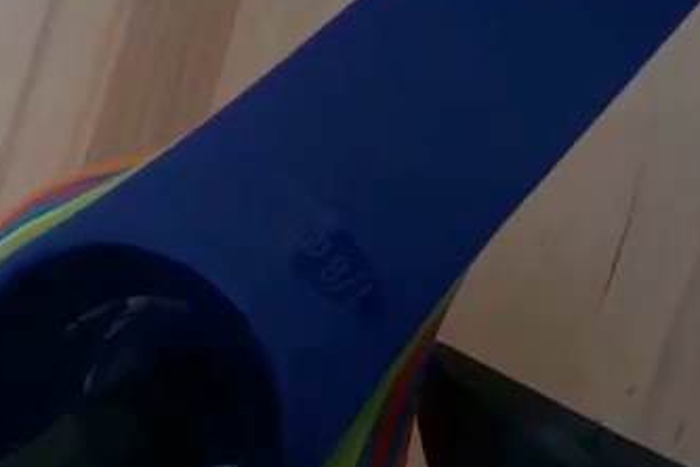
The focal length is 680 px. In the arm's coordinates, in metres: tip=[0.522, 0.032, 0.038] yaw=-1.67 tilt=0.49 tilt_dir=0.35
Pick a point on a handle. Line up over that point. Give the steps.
Handle: at (423, 274)
Where the gripper would land: (321, 379)
Error right in the image ≈ 0.017 m
Error up in the image ≈ 0.015 m
Image right, in the arm's axes = (cos(yaw), sin(yaw)) = (cos(-1.67), sin(-1.67)) = (-0.099, -0.995)
Image up, in the arm's axes = (-sin(yaw), cos(yaw)) = (0.995, -0.099)
Move = error right × image right + error up × image up = 0.017 × (-0.099, -0.995) + 0.015 × (0.995, -0.099) = (0.013, -0.018) m
Goal = tip + move = (0.522, 0.032) + (0.013, -0.018) = (0.535, 0.014) m
Distance to move = √(0.013² + (-0.018)²) = 0.022 m
Lined up to begin with (within 0.02 m)? 0.022 ≥ 0.02, so no
